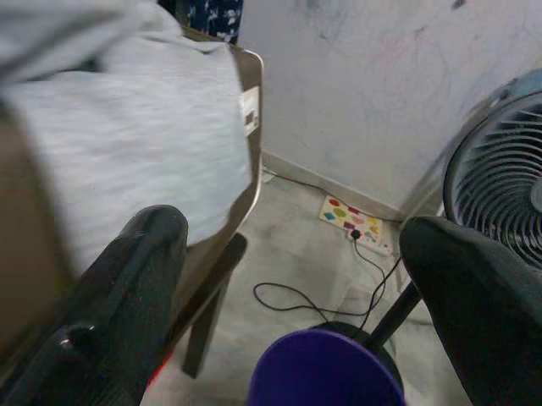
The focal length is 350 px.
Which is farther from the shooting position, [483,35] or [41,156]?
[483,35]

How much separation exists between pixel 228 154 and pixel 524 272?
200 millimetres

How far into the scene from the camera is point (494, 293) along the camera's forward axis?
0.213 ft

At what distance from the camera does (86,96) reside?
17.5 centimetres

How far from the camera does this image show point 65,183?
151 millimetres

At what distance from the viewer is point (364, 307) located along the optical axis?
1.124 meters

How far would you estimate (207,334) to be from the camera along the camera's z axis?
28.54 inches

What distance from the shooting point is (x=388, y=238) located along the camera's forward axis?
1.459 meters

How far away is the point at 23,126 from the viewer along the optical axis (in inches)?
5.92

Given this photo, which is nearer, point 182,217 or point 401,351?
point 182,217

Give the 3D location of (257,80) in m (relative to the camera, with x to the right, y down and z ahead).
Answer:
(-0.019, -0.145, 0.405)

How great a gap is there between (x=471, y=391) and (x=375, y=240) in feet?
4.616

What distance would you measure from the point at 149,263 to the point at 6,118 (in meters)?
0.131

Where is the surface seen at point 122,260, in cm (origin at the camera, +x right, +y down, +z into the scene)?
(-3.1, 1.2, 6.9)

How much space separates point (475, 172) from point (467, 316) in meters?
0.487

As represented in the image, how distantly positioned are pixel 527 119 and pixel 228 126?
419mm

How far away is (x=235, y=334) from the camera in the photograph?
916mm

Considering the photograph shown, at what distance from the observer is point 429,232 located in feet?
0.294

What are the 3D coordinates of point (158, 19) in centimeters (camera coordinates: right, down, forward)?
(-9.3, -15.0, 27.6)

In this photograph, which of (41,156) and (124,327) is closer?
(124,327)

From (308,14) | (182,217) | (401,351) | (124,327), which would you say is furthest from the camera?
(308,14)

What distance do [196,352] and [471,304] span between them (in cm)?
79.2

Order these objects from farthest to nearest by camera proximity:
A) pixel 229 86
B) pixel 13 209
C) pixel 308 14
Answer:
pixel 308 14
pixel 229 86
pixel 13 209
